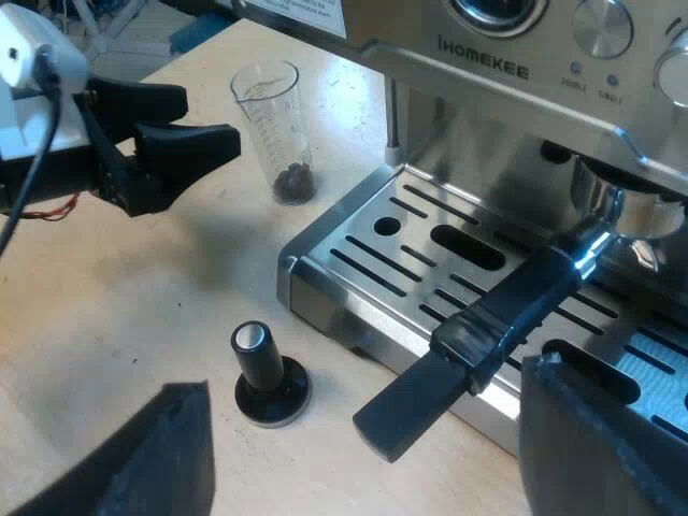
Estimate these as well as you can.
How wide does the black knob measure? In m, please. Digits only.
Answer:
0.043
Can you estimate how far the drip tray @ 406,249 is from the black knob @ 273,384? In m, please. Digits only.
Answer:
0.125
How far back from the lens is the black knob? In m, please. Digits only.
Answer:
0.421
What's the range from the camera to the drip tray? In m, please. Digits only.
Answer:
0.442
